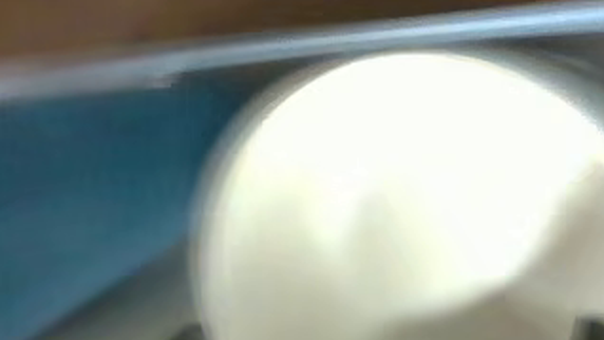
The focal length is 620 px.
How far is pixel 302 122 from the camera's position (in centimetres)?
22.5

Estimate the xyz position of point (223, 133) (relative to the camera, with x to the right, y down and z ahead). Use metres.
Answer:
(-0.036, -0.017, 0.297)

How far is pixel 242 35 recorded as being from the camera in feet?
1.028

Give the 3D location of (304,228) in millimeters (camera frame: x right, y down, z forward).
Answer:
(2, 25, 269)

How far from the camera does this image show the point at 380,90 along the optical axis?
0.710 feet

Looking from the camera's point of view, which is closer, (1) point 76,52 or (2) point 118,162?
(2) point 118,162

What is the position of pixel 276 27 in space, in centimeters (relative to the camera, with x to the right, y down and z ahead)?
(-1.2, -7.0, 30.4)

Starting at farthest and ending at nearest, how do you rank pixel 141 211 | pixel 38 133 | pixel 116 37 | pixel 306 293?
1. pixel 116 37
2. pixel 306 293
3. pixel 141 211
4. pixel 38 133

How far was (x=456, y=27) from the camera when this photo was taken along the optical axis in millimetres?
263

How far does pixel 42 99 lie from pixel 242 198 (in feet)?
0.272

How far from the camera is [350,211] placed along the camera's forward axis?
27.7cm

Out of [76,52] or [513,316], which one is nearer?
[513,316]

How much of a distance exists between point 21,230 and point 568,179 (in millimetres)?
188

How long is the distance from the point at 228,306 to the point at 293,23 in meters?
0.136

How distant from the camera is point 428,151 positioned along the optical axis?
0.832 feet

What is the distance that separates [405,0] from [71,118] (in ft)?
0.480

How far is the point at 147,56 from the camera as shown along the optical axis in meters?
0.343

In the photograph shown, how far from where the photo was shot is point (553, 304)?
0.242 metres

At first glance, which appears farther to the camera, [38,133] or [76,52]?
[76,52]

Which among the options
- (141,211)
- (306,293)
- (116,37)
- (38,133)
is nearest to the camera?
(38,133)

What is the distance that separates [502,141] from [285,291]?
4.30 inches

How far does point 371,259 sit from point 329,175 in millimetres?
45

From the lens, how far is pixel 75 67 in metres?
0.370
